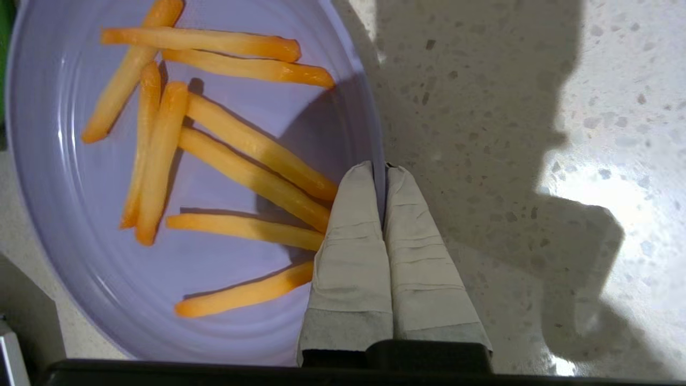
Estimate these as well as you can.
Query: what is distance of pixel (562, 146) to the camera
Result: ~4.5 inches
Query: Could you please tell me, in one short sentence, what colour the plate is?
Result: The plate is light purple.
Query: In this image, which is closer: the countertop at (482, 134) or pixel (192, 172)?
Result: the countertop at (482, 134)
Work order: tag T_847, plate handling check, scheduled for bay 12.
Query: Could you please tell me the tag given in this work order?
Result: T_847
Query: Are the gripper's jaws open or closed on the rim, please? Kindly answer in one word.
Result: Closed
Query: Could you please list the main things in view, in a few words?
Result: Fries, a plate, gripper fingers, speckled surface
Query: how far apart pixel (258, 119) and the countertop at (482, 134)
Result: ~3.7 inches
